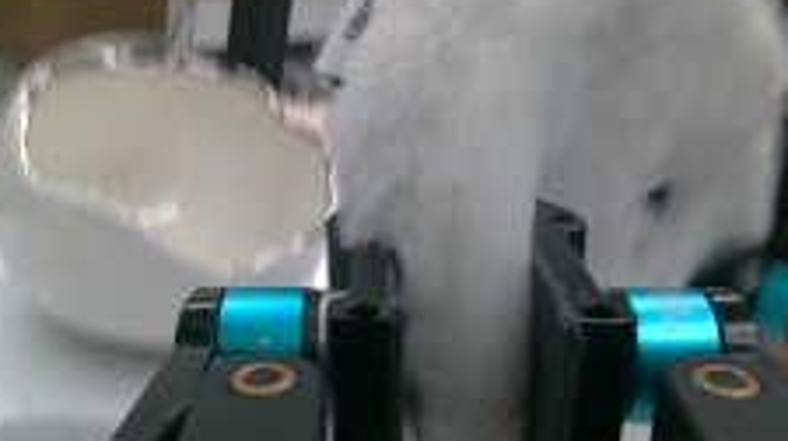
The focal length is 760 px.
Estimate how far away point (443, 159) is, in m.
0.091
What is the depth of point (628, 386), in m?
0.080
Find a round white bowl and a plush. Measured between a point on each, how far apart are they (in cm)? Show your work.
Round white bowl: pixel (155, 197), depth ≈ 35.6 cm
Plush: pixel (569, 71), depth ≈ 9.9 cm
Offset in the image plane ≈ 12.9 cm
Depth offset = 35.6 - 9.9 = 25.7 cm
Distance = √(offset in the image plane² + depth offset²) = √(12.9² + 25.7²) = 28.8 cm
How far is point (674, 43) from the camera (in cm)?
11.2
